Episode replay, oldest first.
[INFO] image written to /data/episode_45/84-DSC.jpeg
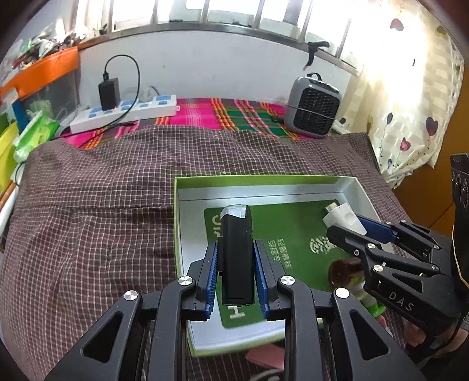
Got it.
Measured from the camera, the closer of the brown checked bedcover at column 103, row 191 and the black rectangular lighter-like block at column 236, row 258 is the black rectangular lighter-like block.
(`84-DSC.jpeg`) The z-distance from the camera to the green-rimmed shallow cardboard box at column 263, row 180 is eighteen centimetres.
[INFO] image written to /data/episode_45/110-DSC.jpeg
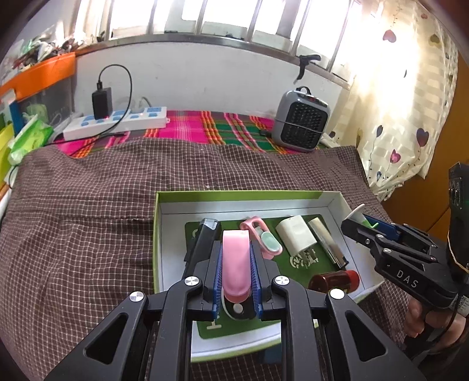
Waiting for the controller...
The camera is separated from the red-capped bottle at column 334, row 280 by fourteen centimetres.
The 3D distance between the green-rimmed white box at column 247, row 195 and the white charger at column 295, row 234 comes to seven centimetres.
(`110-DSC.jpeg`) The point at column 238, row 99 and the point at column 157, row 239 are forty-seven centimetres apart.
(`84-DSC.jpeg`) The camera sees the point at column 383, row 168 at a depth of forty-one centimetres.
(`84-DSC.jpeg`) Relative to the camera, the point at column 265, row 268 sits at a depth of nine centimetres.
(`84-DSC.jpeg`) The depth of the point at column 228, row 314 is twelve centimetres.
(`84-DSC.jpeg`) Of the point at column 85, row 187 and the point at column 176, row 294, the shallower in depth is the point at column 176, row 294.
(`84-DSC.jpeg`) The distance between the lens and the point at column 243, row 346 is nine centimetres.
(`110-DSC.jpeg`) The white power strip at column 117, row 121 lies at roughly twenty-nine centimetres from the camera.
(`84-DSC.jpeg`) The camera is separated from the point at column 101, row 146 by twenty-two centimetres.
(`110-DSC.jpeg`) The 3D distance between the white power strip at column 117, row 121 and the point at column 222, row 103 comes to thirty centimetres.
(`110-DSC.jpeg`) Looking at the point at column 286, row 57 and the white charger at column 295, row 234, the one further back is the point at column 286, row 57.
